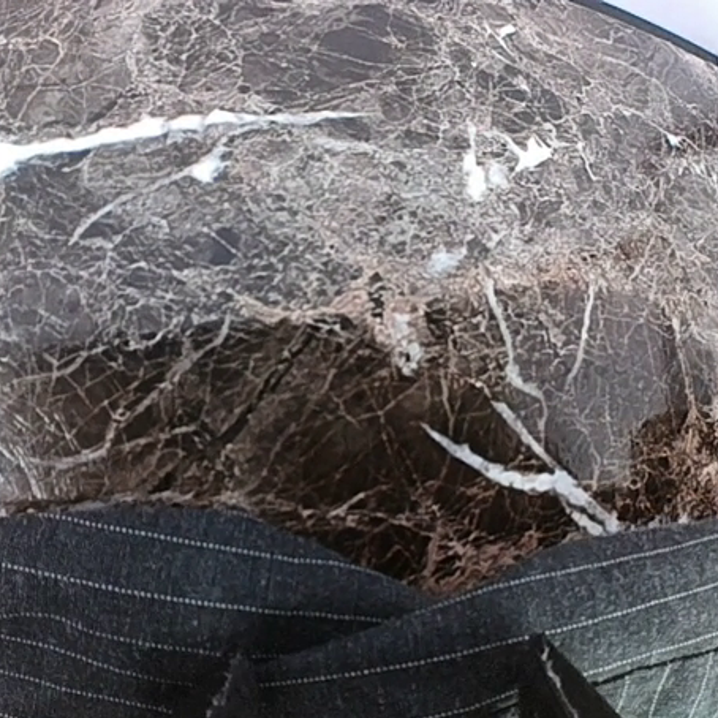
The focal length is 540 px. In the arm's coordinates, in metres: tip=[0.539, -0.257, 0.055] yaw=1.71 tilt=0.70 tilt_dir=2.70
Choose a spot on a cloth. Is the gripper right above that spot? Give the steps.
Cloth: pixel (62, 633)
Going straight down, the gripper lands at: (379, 661)
Offset right in the image ≈ -0.062 m
Offset up in the image ≈ 0.003 m
Image right, in the arm's axes = (cos(yaw), sin(yaw)) = (cos(1.71), sin(1.71)) = (-0.139, 0.990)
Image up, in the arm's axes = (-sin(yaw), cos(yaw)) = (-0.990, -0.139)
Move = offset right × image right + offset up × image up = -0.062 × (-0.139, 0.990) + 0.003 × (-0.990, -0.139) = (0.006, -0.062) m
Target = tip + move = (0.539, -0.257) + (0.006, -0.062) = (0.545, -0.319) m
Distance to move = √(0.006² + (-0.062)²) = 0.062 m
Lined up (within 0.02 m)? 0.062 ≥ 0.02, so no
